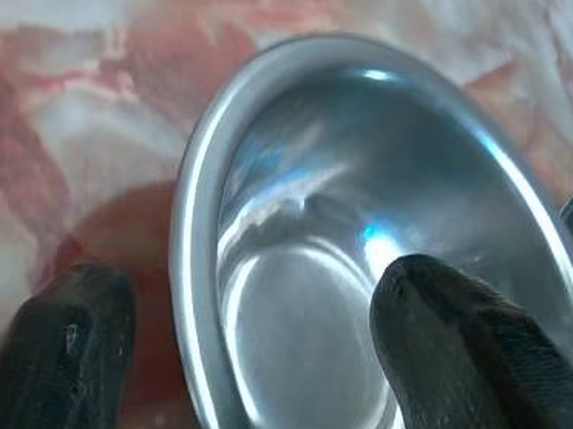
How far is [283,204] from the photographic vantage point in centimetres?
15.8

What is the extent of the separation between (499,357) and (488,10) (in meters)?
0.283

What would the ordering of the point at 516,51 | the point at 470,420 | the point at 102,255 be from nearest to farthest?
the point at 470,420 < the point at 102,255 < the point at 516,51

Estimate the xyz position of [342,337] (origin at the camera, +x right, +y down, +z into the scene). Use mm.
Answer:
(14, 32, 166)

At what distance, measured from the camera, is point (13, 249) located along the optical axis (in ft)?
0.393

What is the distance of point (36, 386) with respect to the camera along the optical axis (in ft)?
0.201

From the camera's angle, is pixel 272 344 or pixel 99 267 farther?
pixel 272 344

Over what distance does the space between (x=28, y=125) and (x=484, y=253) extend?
11.8 cm

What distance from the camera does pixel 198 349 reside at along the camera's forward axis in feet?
0.285

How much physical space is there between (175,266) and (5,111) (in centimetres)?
6.5

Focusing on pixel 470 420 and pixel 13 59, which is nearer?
pixel 470 420

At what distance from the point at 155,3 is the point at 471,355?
0.136 metres

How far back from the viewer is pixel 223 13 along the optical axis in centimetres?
19.0

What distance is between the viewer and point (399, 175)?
6.52 inches

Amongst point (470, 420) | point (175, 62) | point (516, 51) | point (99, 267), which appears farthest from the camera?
point (516, 51)

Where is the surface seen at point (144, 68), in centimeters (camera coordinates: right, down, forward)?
(-3.7, -3.8, 16.0)

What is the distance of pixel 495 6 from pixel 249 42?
18.3 centimetres

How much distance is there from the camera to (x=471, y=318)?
0.081m

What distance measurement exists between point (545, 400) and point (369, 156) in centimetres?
10.1

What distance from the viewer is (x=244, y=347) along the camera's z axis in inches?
5.71

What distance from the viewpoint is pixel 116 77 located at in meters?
0.154

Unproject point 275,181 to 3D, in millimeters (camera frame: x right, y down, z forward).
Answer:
(-3, -8, 152)

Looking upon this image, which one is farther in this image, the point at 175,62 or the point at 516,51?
the point at 516,51
